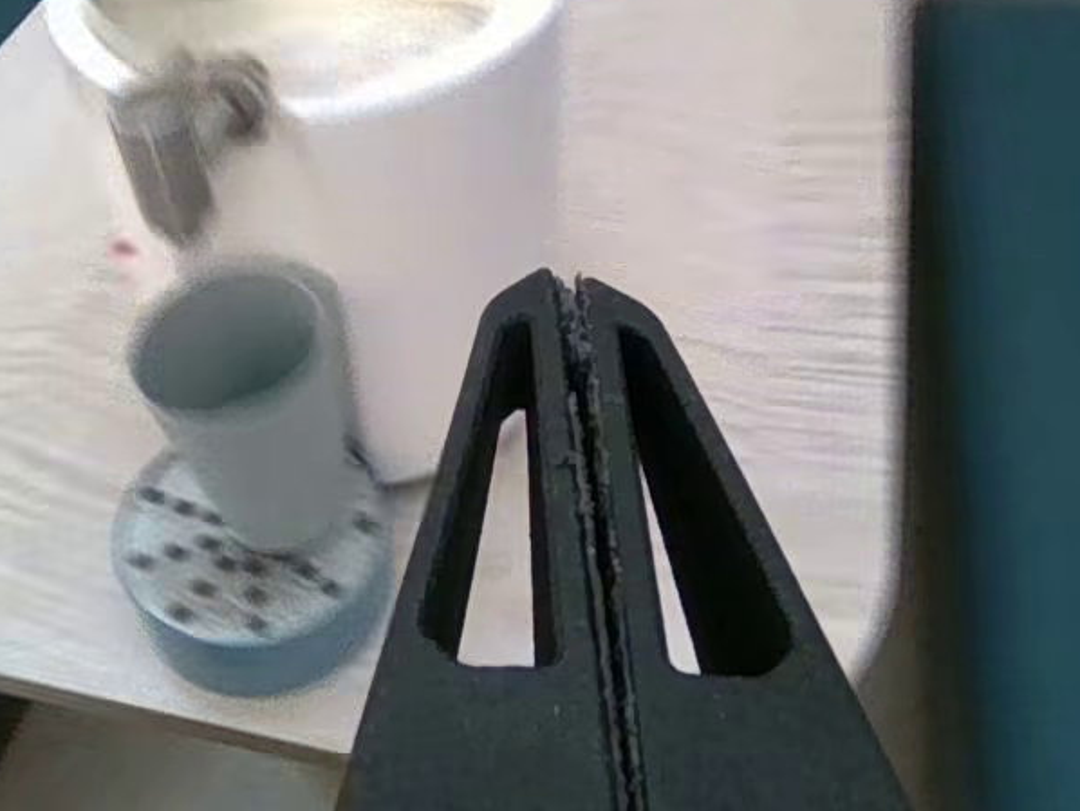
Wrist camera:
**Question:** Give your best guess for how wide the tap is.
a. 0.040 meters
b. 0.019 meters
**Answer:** a.

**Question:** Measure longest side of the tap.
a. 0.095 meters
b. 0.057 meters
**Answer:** b.

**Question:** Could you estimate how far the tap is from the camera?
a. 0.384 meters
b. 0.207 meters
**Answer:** a.

